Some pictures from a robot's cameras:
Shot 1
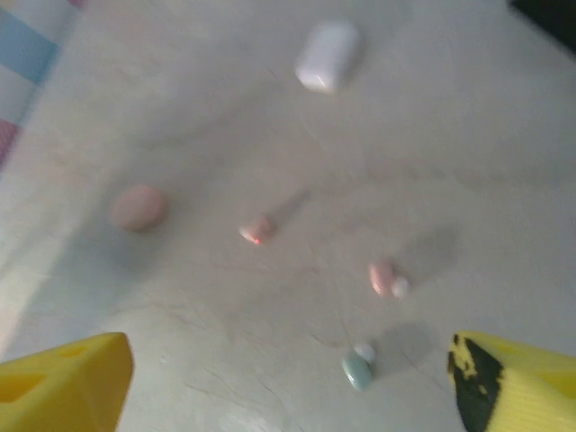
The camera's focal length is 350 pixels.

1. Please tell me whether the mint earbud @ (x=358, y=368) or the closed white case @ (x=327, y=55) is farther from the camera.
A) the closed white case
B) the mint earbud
A
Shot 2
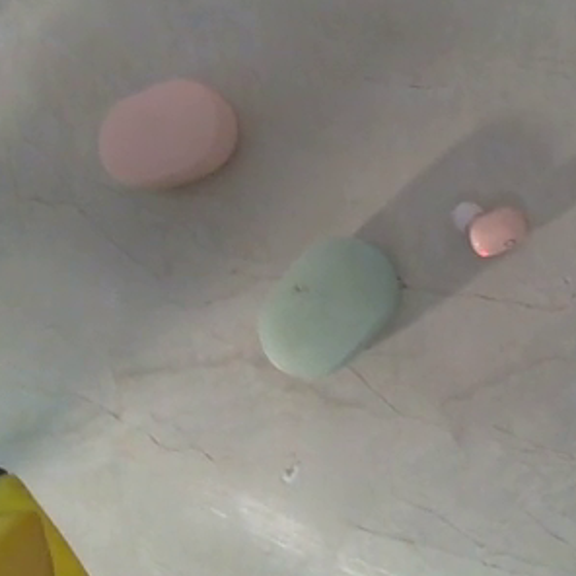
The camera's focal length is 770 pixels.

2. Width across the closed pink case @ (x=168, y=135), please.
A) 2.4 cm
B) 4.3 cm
B
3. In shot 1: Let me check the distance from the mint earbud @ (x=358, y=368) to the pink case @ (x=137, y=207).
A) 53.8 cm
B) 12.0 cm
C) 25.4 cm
C
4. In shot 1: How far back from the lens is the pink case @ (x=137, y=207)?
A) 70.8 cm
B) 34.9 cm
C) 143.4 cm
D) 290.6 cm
B
